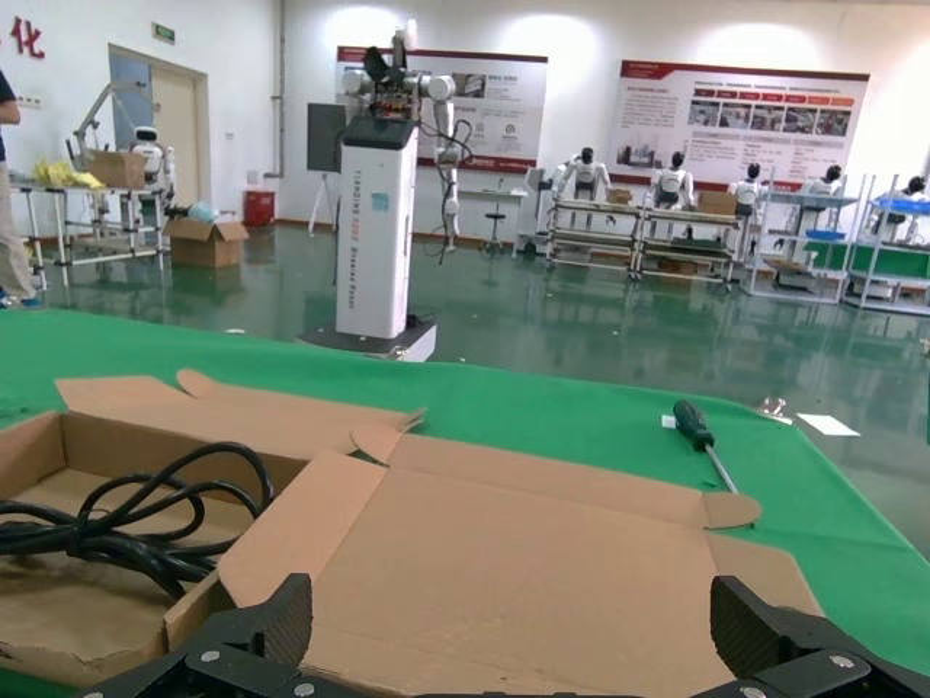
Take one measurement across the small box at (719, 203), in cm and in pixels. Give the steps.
Real span ≈ 39.1 cm
Endpoints: (698, 203), (736, 203)
Span in pixels = 736 − 698 = 38 px
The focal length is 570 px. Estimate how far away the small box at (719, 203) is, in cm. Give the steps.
Distance from the camera = focal length × real span ÷ span in pixels = 570 × 39.1 ÷ 38 = 586.5 cm
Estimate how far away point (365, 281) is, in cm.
258.2
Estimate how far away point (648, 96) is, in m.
6.266
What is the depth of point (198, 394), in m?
0.652
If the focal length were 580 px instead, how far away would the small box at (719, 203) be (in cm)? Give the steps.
Distance from the camera = focal length × real span ÷ span in pixels = 580 × 39.1 ÷ 38 = 596.8 cm
